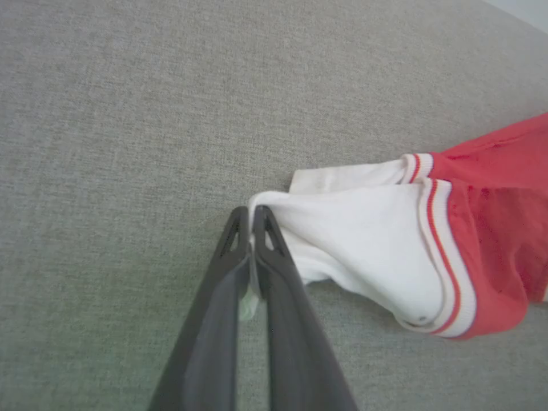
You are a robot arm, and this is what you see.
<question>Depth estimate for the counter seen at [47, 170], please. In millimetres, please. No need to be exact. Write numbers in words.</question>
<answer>One hundred nine millimetres.</answer>
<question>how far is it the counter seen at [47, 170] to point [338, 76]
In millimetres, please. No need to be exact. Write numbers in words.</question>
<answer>One hundred seventy-five millimetres.</answer>
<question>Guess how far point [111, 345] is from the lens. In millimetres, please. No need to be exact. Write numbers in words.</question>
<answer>One hundred three millimetres.</answer>
